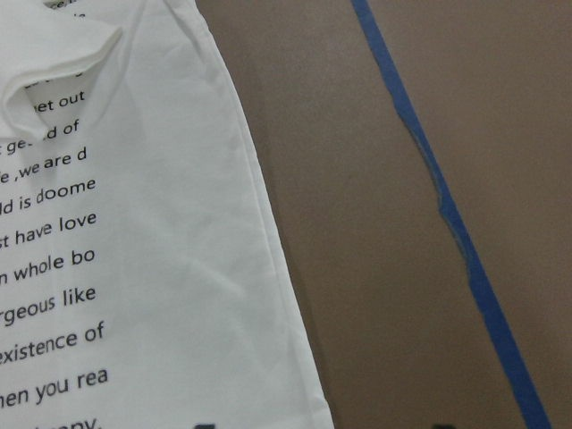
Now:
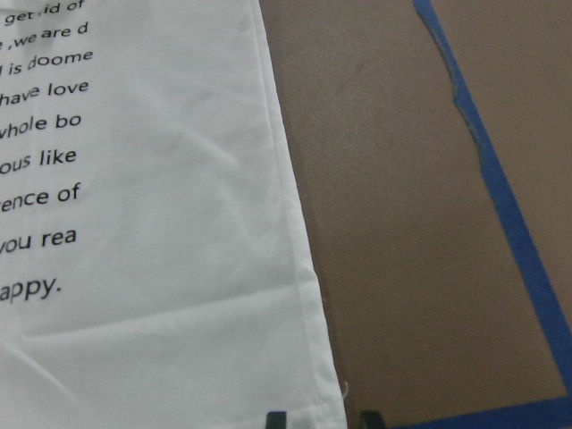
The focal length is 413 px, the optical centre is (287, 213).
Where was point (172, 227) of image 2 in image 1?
[192, 362]
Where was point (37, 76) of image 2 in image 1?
[47, 210]
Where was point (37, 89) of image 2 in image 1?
[49, 226]
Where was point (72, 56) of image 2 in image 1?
[77, 186]
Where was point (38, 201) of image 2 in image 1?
[69, 343]
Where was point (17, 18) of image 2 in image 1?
[18, 145]
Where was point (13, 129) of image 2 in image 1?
[34, 268]
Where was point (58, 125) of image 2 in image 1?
[74, 262]
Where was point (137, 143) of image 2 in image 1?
[149, 277]
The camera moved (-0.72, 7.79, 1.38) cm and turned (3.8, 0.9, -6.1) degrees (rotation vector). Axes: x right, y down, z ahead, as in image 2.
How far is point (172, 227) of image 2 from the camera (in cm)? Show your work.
Same point in image 1: (192, 362)
Lens distortion: small
Without the rotation = (192, 362) rotated by (-3.8, -0.9, 6.1) degrees = (165, 383)
Shift in y = 383 − 227 = 156 px
Pixels from centre = 383 − 213 = 170 px
Depth = (focal length × move down − pixels from centre × move ahead) ÷ shift = (413 × 7.79 − 170 × 1.38) ÷ 156 = (3217.27 − 234.6) ÷ 156 = 2982.67 ÷ 156 = 19.1 cm
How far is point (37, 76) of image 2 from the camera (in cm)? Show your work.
Same point in image 1: (47, 210)
Lens distortion: small
Without the rotation = (47, 210) rotated by (-3.8, -0.9, 6.1) degrees = (39, 211)
Shift in y = 211 − 76 = 135 px
Pixels from centre = 211 − 213 = -2 px
Depth = (focal length × move down − pixels from centre × move ahead) ÷ shift = (413 × 7.79 − (-2) × 1.38) ÷ 135 = (3217.27 − (-2.76)) ÷ 135 = 3220.03 ÷ 135 = 23.9 cm
